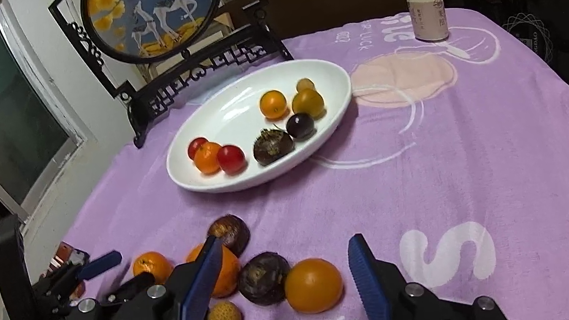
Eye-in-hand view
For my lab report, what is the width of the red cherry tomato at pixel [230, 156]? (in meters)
0.028 m
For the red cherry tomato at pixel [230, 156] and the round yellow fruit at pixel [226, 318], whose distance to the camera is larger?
the red cherry tomato
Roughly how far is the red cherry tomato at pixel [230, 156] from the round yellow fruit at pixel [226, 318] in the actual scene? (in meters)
0.164 m
